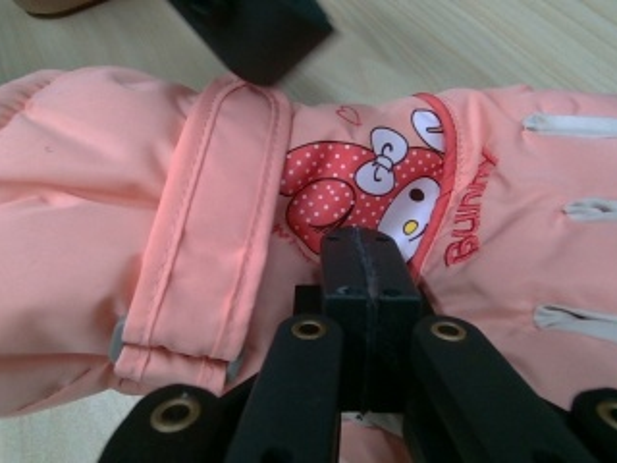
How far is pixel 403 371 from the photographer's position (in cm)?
7.4

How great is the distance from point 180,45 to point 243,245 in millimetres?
193

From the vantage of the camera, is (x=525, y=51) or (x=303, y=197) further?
(x=525, y=51)

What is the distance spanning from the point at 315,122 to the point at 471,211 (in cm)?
4.0

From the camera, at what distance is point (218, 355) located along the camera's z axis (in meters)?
0.080

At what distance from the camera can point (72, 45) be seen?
0.245 meters

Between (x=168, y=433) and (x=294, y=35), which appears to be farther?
(x=294, y=35)

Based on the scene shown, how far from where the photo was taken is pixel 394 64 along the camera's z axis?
0.685 feet

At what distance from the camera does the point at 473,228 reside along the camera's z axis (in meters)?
0.092

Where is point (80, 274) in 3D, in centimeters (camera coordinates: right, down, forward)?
(-4.5, 0.8, 8.2)

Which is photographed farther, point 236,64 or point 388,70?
point 388,70

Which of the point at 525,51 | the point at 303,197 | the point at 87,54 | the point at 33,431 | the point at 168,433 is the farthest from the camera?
the point at 87,54

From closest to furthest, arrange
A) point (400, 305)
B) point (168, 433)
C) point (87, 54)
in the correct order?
point (168, 433) → point (400, 305) → point (87, 54)

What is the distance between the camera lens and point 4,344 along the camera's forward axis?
0.079 m

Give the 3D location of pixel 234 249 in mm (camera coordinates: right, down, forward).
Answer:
(-15, 4, 84)

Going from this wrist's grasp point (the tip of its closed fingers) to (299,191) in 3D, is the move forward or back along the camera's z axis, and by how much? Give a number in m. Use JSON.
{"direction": "back", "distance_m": 0.021}

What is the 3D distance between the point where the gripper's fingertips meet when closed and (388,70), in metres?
0.132

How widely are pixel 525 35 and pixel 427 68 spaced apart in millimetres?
56

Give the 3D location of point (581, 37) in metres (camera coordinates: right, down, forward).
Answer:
(0.136, -0.097, 0.207)

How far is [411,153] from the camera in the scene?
9.2 cm

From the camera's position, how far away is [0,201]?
0.087 m

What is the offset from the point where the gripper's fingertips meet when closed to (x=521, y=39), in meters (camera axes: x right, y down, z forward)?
(0.098, -0.104, 0.097)

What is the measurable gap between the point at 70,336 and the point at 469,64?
203mm

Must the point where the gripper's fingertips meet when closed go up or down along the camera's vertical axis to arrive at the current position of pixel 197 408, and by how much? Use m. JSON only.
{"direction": "down", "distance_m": 0.016}

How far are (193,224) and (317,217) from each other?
0.086 feet

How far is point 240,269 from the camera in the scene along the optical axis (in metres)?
0.083
